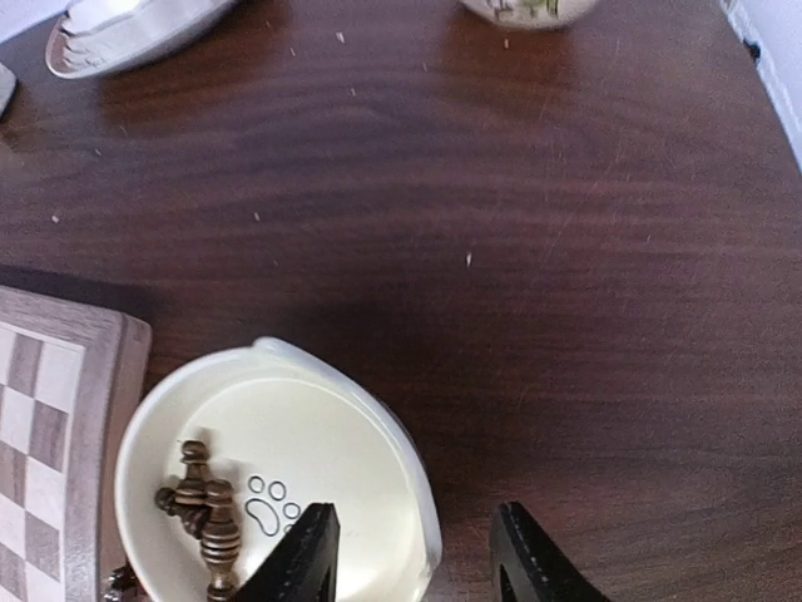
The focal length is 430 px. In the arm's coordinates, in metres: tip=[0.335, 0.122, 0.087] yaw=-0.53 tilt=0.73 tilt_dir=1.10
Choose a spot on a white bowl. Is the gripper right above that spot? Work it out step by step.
White bowl: pixel (296, 435)
Where the gripper would land: (419, 504)
Gap right in the image ~ -0.049 m
Gap up in the image ~ 0.021 m
Image right, in the arm's axes = (cos(yaw), sin(yaw)) = (cos(-0.53), sin(-0.53)) = (0.863, -0.506)
Image up, in the arm's axes = (-sin(yaw), cos(yaw)) = (0.506, 0.863)
Move = gap right * image right + gap up * image up = -0.049 * (0.863, -0.506) + 0.021 * (0.506, 0.863) = (-0.032, 0.043) m
New position = tip + move = (0.335, 0.122) + (-0.032, 0.043) = (0.303, 0.165) m
Length of the move = sqrt((-0.032)**2 + 0.043**2) = 0.054 m
Lined up (within 0.02 m)? 0.054 >= 0.02, so no
